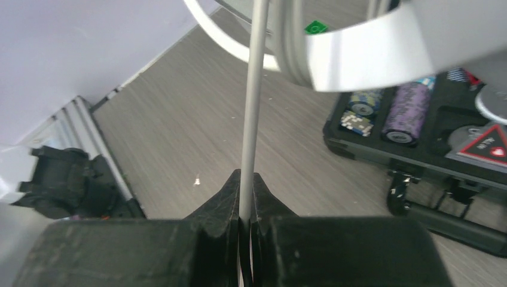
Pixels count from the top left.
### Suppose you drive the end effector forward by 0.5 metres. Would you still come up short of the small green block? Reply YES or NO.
NO

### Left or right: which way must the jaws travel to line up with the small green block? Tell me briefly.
From the hand's current position, the small green block is to the right.

